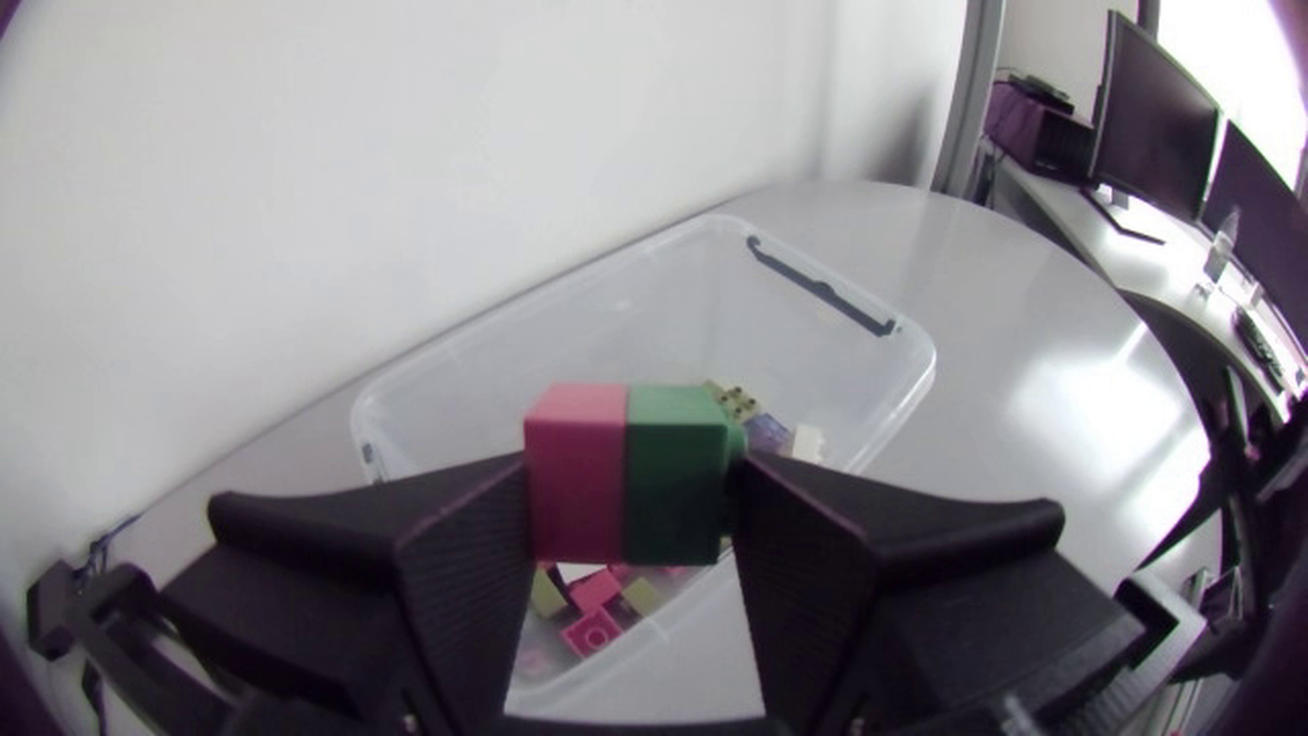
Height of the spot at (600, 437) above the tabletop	11 inches
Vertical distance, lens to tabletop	14 inches
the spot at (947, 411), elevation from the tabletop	0 inches
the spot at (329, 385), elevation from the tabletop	0 inches
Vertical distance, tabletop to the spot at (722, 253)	6 inches
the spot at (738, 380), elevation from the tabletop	2 inches
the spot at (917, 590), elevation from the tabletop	12 inches
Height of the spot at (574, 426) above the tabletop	11 inches
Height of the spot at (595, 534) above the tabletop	10 inches
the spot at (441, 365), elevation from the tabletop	7 inches
